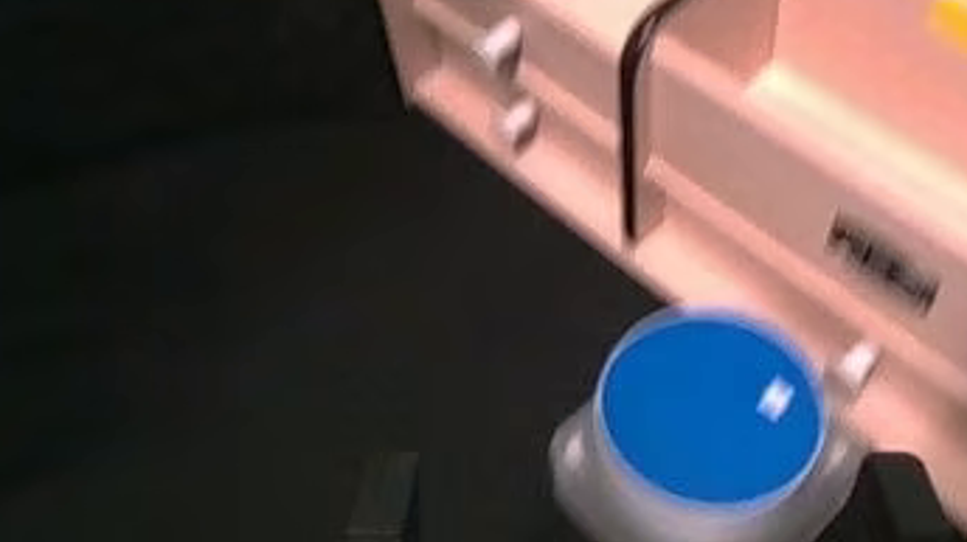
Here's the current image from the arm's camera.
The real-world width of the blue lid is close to 2.0in.
